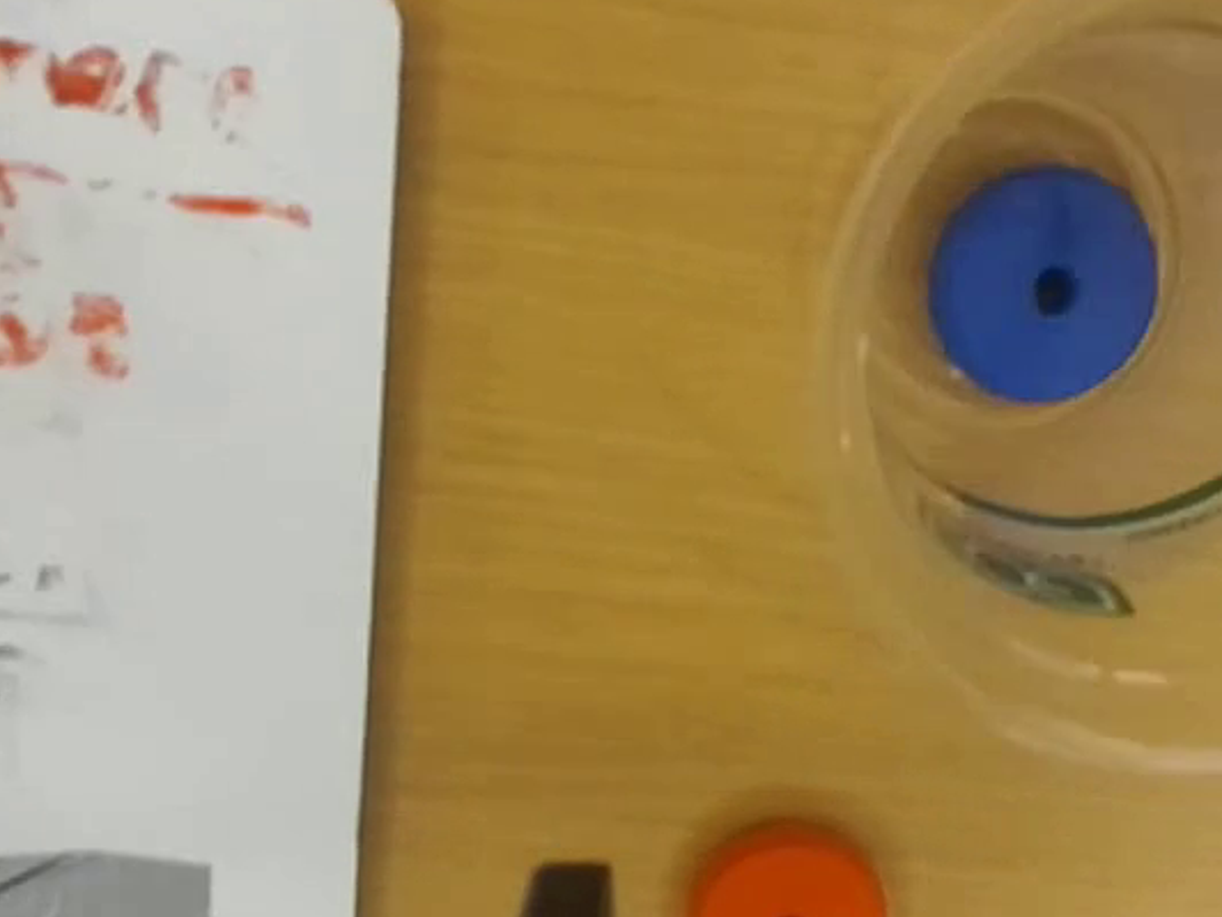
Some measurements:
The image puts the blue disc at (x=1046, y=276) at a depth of 11 inches.
